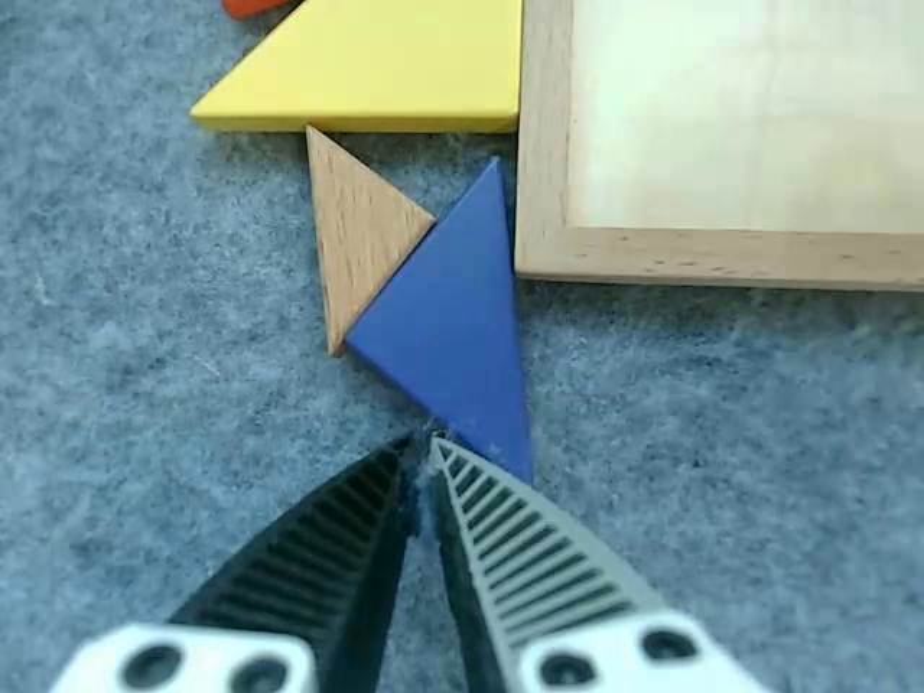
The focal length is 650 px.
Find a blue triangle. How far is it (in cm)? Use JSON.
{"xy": [438, 331], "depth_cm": 12.7}
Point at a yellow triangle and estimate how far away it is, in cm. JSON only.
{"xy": [361, 65], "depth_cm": 13.2}
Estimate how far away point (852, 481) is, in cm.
12.6
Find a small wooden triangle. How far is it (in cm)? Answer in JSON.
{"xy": [370, 227], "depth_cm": 13.0}
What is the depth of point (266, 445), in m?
0.137
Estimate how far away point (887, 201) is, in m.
0.126
